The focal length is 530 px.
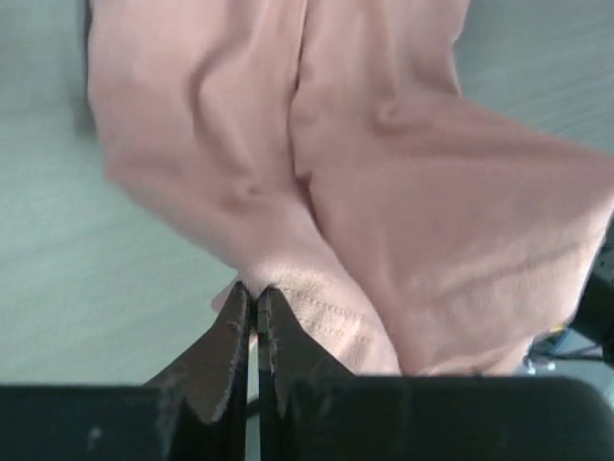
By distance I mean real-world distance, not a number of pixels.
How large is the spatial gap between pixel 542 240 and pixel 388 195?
66 mm

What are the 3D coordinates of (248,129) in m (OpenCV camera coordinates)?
(-0.028, -0.048, 0.253)

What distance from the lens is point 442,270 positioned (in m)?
0.228

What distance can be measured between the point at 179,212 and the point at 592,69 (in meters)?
0.382

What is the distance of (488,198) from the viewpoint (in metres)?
0.234

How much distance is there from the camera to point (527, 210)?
224mm

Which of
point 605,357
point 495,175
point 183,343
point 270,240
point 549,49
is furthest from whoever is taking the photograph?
point 605,357

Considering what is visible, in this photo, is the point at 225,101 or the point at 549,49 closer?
the point at 225,101

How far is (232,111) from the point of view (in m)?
0.246

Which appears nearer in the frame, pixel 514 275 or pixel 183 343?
pixel 514 275

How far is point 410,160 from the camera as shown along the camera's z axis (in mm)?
255

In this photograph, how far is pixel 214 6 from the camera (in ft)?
0.760

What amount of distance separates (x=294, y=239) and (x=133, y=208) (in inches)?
3.89

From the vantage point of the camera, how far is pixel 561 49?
0.400m

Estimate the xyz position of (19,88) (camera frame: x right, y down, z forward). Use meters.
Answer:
(-0.115, -0.057, 0.203)

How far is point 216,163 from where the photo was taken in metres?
0.228

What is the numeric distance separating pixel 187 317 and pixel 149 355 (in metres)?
0.031

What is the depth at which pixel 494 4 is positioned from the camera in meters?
0.339

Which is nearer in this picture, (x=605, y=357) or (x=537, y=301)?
(x=537, y=301)

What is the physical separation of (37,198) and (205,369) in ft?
0.583

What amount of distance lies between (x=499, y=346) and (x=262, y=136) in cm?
14.6

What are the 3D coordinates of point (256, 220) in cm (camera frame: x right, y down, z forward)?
(-1.9, -0.4, 20.4)

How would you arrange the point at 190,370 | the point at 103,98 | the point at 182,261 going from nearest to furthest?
the point at 190,370 < the point at 103,98 < the point at 182,261
